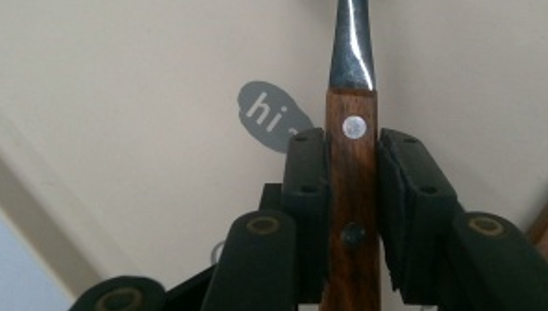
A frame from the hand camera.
is the point at (408, 276) further away than 4 centimeters from cam
Return a boolean.
True
The fork at (352, 71) or the point at (80, 174), farther from camera?
The point at (80, 174)
what is distance of the point at (199, 84) to the camera
About 14.4 centimeters
what's the real distance the fork at (352, 71) to the point at (199, 84)
About 6.7 centimeters
What's the range from the camera to the point at (8, 104)?
About 15.7 centimeters
how far is the point at (356, 23) from the point at (211, 24) in real life
About 6.7 centimeters
